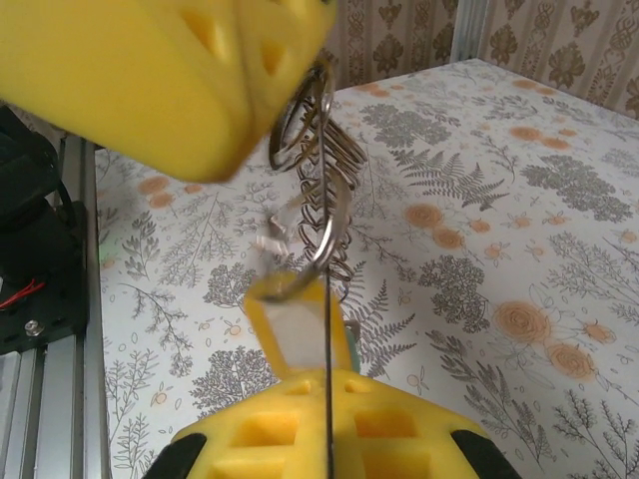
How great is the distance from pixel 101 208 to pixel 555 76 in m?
0.742

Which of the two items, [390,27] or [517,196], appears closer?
[517,196]

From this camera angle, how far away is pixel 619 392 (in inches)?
10.26

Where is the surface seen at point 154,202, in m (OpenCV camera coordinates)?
(-0.200, -0.044, 0.461)

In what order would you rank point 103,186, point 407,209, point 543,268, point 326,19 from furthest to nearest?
point 103,186 → point 407,209 → point 543,268 → point 326,19

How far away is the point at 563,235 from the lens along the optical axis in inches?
14.84

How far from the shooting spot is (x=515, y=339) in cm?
29.5

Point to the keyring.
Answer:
(318, 140)

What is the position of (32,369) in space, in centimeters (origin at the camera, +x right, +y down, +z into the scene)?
(-22.7, 10.2, 30.1)

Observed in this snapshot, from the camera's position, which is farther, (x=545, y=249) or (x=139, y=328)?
(x=545, y=249)

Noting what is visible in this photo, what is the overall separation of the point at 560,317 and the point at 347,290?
0.561 feet

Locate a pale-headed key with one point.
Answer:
(292, 329)

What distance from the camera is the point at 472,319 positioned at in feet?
1.022

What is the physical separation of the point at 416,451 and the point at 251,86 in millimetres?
60

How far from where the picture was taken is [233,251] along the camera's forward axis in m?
0.388

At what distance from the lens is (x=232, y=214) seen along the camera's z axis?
433mm

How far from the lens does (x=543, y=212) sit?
405 mm

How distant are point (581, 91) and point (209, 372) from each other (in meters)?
0.707

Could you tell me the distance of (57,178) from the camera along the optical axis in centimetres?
33.0
